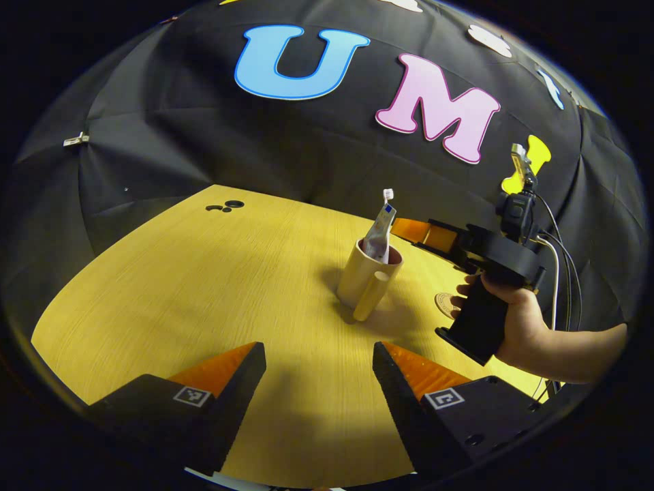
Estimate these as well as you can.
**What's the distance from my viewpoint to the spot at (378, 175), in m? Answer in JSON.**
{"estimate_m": 0.588}

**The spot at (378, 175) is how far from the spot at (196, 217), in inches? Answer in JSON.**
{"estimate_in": 19.7}

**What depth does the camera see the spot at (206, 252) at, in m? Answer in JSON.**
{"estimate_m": 0.354}

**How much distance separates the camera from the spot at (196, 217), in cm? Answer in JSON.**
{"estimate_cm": 44.7}

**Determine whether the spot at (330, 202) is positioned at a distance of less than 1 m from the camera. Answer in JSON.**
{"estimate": true}

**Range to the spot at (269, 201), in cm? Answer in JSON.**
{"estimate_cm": 62.9}

